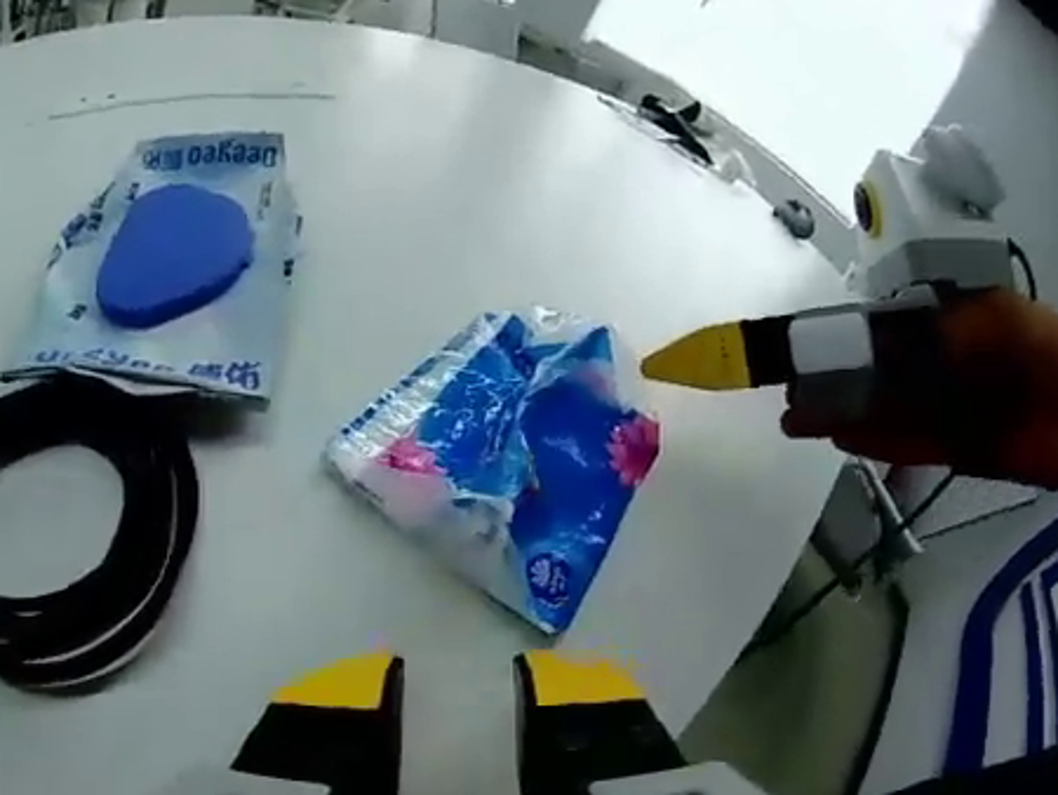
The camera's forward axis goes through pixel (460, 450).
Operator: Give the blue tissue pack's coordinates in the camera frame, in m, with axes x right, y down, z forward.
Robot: (0.014, 0.009, 0.157)
